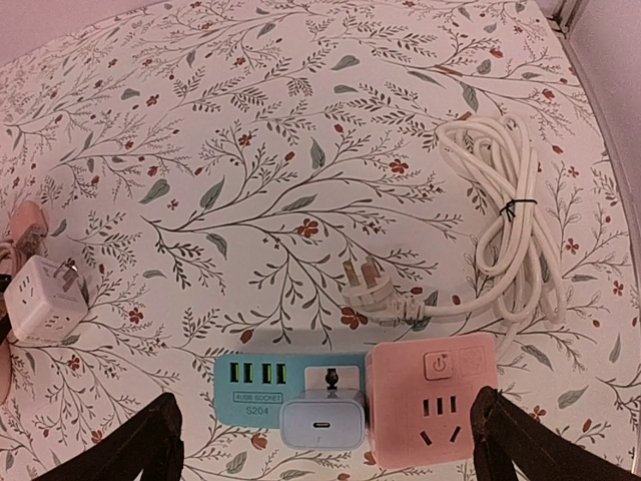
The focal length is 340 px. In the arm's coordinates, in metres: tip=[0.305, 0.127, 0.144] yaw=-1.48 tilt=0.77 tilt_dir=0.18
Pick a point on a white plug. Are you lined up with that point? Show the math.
White plug: pixel (45, 303)
Where the gripper would land, going straight down: (340, 384)
Offset right in the picture ≈ -0.227 m
Offset up in the picture ≈ 0.042 m
Picture right, in the arm's axes = (cos(yaw), sin(yaw)) = (cos(-1.48), sin(-1.48)) = (0.091, -0.996)
Picture up, in the arm's axes = (-sin(yaw), cos(yaw)) = (0.996, 0.091)
Move = offset right × picture right + offset up × picture up = -0.227 × (0.091, -0.996) + 0.042 × (0.996, 0.091) = (0.021, 0.230) m
Target = tip + move = (0.305, 0.127) + (0.021, 0.230) = (0.326, 0.357) m
Length of the move = √(0.021² + 0.230²) = 0.231 m
Lined up (within 0.02 m)? 0.231 ≥ 0.02, so no
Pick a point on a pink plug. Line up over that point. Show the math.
Pink plug: pixel (424, 383)
Where the gripper would land, going straight down: (340, 384)
Offset right in the picture ≈ 0.039 m
Offset up in the picture ≈ 0.003 m
Picture right, in the arm's axes = (cos(yaw), sin(yaw)) = (cos(-1.48), sin(-1.48)) = (0.091, -0.996)
Picture up, in the arm's axes = (-sin(yaw), cos(yaw)) = (0.996, 0.091)
Move = offset right × picture right + offset up × picture up = 0.039 × (0.091, -0.996) + 0.003 × (0.996, 0.091) = (0.007, -0.039) m
Target = tip + move = (0.305, 0.127) + (0.007, -0.039) = (0.312, 0.088) m
Length of the move = √(0.007² + (-0.039)²) = 0.040 m
Already lined up (within 0.02 m)? 0.040 ≥ 0.02, so no
